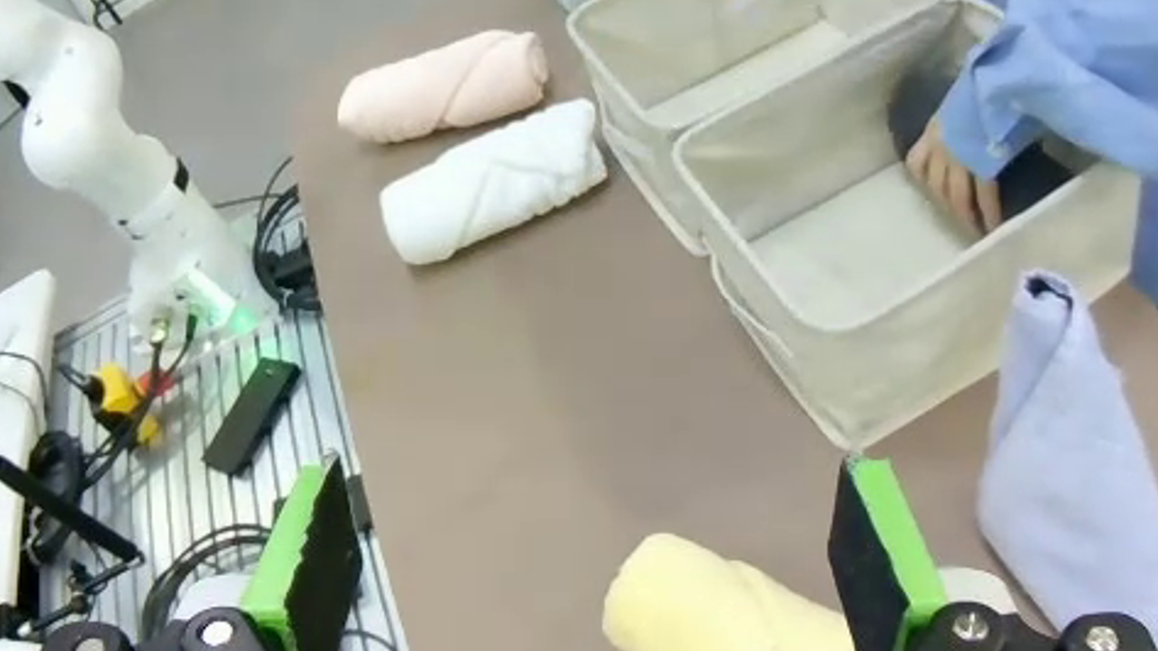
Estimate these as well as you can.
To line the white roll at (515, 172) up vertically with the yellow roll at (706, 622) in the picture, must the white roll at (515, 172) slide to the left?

no

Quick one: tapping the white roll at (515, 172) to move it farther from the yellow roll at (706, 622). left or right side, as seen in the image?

right

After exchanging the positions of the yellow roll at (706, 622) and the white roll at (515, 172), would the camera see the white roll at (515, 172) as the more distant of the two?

no

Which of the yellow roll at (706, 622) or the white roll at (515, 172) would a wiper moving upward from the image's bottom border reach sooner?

the yellow roll

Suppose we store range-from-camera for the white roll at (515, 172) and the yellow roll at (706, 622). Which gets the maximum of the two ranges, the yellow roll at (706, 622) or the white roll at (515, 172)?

the white roll

